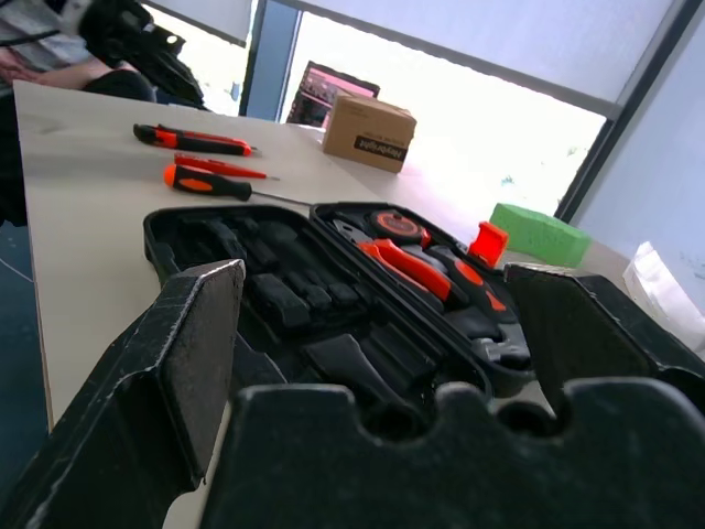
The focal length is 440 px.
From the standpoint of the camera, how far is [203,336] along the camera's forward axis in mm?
71

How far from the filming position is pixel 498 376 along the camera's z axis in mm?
269

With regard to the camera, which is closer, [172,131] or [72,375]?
[72,375]

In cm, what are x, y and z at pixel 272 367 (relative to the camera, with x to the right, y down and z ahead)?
(-4.0, 5.5, 23.1)

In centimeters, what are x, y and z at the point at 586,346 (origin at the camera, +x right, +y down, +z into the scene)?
(3.9, 1.4, 7.1)

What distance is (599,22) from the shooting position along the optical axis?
37.14 inches

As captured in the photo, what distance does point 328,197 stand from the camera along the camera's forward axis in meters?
0.524

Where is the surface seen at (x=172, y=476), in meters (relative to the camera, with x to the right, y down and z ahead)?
(-0.026, 0.032, 0.064)

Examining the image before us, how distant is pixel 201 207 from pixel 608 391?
33.6 centimetres

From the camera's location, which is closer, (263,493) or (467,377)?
(263,493)

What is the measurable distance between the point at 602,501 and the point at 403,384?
22.1 cm

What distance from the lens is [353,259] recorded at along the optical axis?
0.339 m

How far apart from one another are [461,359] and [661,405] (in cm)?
23.0

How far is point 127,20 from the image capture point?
16.67 inches

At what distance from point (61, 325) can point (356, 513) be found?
0.251m

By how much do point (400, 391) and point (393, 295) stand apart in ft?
0.256

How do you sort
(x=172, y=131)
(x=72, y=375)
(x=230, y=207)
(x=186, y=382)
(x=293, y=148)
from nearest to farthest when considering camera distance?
(x=186, y=382) < (x=72, y=375) < (x=230, y=207) < (x=172, y=131) < (x=293, y=148)

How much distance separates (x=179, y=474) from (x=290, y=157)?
0.590 metres

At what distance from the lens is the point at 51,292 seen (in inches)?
9.97

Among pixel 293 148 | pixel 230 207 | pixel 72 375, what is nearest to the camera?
pixel 72 375

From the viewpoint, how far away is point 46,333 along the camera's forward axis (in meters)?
0.227

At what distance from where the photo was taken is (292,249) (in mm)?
354

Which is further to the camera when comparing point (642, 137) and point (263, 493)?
point (642, 137)
